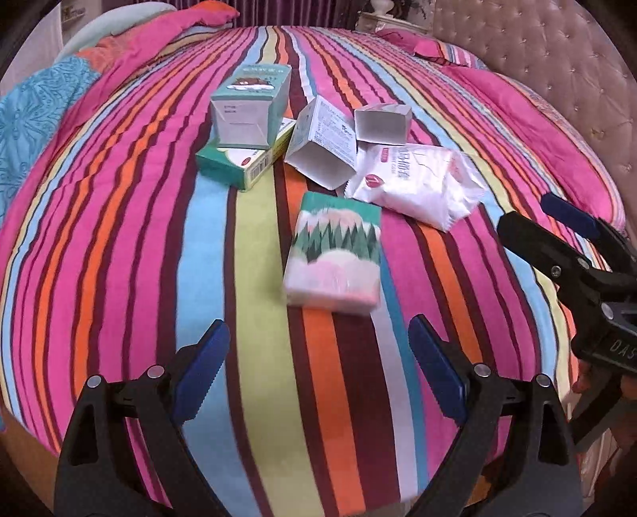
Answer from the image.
From the viewpoint of this photo, the point at column 432, row 244 is 172 millimetres away.
The point at column 509, row 273 has a depth from the camera of 169 millimetres.
Measured from the camera, the point at column 335, row 269 is 126 millimetres away.
The point at column 267, row 292 appears at a camera distance of 140 millimetres.
Weighing the point at column 443, row 329 against the point at column 405, row 234 for camera distance, the nearer is the point at column 443, row 329.
